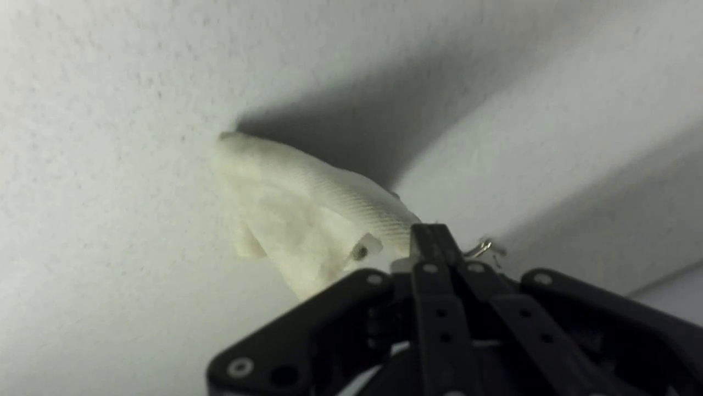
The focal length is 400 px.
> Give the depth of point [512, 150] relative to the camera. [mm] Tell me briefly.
The distance between the lens and point [512, 150] is 379mm.
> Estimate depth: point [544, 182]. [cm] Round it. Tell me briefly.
Point [544, 182] appears at a camera distance of 42cm.
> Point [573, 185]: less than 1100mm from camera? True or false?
true
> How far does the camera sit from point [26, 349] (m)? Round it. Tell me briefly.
From where the picture was taken, point [26, 349] is about 0.44m away.
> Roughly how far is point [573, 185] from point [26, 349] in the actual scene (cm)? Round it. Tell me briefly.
The direct distance between point [573, 185] and point [26, 349] works out to 62cm.
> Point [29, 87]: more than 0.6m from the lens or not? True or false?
false
